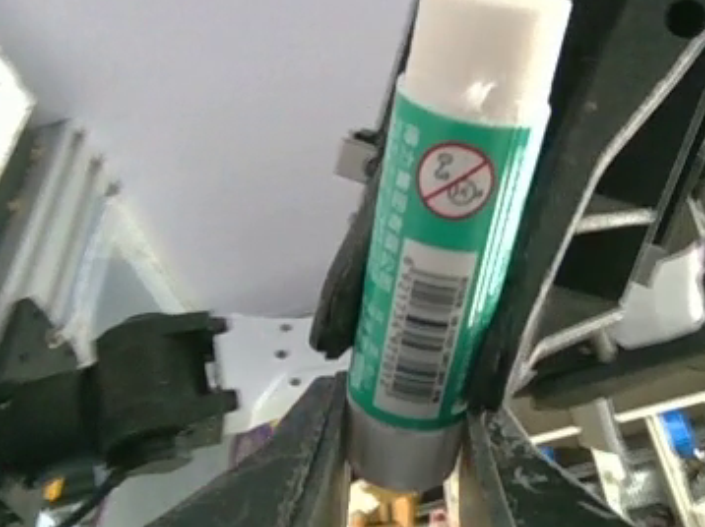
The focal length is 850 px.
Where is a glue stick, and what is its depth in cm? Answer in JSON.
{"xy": [471, 93], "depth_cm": 9.9}
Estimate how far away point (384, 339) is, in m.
0.118
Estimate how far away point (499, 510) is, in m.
0.088
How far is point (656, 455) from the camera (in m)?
4.285
